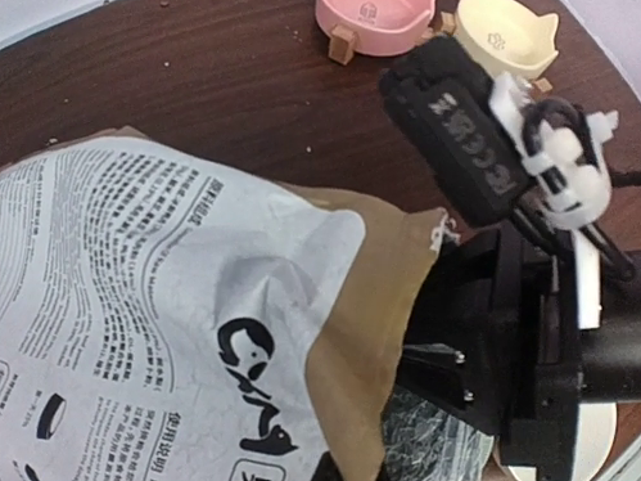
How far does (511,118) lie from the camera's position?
0.317 feet

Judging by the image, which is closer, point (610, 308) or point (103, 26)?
point (610, 308)

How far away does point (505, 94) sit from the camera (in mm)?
96

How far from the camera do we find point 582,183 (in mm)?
91

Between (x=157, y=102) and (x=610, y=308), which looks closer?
(x=610, y=308)

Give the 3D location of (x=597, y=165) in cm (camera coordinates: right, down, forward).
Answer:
(7.0, -1.9, 9.3)

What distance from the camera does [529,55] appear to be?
0.442 meters

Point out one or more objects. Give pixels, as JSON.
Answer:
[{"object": "bag", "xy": [144, 311]}]

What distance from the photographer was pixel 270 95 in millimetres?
404

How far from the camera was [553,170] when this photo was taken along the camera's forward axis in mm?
93

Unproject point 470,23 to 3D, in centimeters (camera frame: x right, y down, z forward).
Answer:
(16.9, -24.9, 43.3)

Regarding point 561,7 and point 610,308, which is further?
point 561,7

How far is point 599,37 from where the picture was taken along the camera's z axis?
57.8cm

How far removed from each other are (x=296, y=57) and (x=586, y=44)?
0.453 m

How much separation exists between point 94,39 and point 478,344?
485 millimetres

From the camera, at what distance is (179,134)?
37.7cm

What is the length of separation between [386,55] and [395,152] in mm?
112

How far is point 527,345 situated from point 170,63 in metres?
0.416
